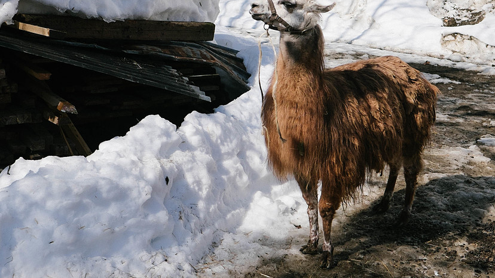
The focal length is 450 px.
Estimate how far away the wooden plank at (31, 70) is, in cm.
425.6
